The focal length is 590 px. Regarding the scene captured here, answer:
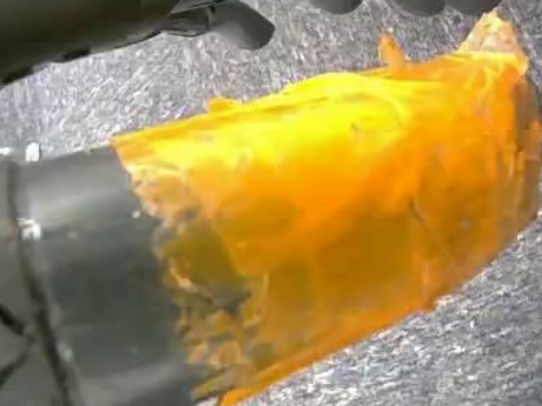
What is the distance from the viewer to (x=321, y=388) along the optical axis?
2.141ft

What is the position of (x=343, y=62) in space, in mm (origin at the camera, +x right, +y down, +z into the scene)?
(80, -154, 638)

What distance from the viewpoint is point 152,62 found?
840mm

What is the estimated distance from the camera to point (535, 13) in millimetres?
532

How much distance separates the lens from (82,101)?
3.061 ft

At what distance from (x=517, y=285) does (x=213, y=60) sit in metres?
0.463

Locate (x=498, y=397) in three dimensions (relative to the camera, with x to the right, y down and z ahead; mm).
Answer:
(209, 179, 529)

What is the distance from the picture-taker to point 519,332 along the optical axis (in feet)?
1.710

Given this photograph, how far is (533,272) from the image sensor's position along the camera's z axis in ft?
1.695

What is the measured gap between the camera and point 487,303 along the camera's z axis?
1.781 feet

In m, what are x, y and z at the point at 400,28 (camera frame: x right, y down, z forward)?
(0.135, -0.183, 0.600)

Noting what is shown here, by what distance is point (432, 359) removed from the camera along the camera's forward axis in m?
0.573

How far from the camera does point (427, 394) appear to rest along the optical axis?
57.3 centimetres

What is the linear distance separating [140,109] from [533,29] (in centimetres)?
53.3

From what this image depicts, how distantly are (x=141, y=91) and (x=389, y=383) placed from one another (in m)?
0.516
